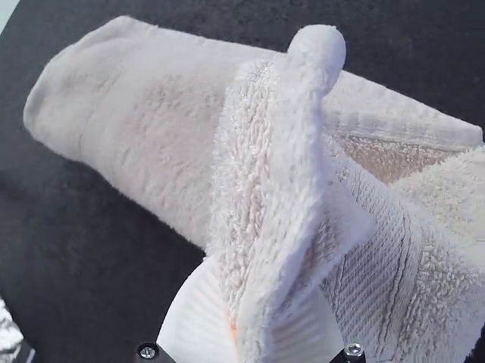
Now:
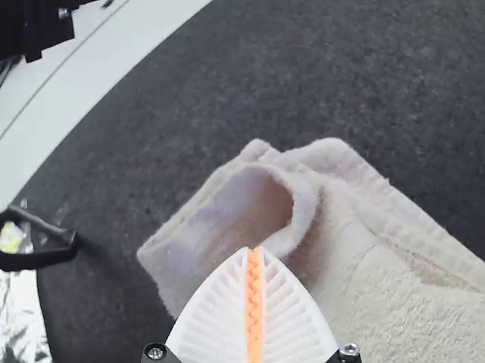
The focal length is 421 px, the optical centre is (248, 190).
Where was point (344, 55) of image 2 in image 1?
out of view
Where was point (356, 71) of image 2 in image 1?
out of view
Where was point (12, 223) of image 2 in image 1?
out of view
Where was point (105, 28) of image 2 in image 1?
out of view
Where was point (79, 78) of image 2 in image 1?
out of view
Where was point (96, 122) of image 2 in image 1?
out of view
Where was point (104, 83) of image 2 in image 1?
out of view
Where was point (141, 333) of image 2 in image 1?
[30, 217]
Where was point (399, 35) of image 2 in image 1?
out of view
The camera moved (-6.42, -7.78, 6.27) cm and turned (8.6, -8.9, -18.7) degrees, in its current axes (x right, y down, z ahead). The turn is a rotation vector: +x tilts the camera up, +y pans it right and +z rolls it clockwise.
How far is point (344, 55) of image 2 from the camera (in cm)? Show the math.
In image 1: out of view, so can't triangulate
Depth by eye ≈ 28.8 cm
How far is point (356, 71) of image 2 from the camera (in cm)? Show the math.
In image 1: out of view, so can't triangulate
Depth by eye ≈ 27.5 cm
